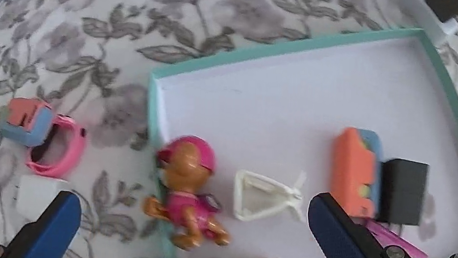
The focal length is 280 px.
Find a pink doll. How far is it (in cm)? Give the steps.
Position in the image: (187, 187)
Edges: (171, 141), (191, 248)
Apparent size = √((191 - 171)² + (248 - 141)²) = 109 px
Real size ≈ 7.4 cm
Depth = focal length · real size / apparent size = 280 · 7.4 / 109 = 19.0 cm
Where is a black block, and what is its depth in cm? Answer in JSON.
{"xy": [404, 190], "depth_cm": 15.9}
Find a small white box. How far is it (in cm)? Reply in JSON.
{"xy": [39, 192], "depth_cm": 20.2}
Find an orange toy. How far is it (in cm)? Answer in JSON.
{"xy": [355, 169], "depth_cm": 17.9}
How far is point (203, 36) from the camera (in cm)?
26.9
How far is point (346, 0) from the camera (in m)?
0.27
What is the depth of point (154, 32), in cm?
28.0
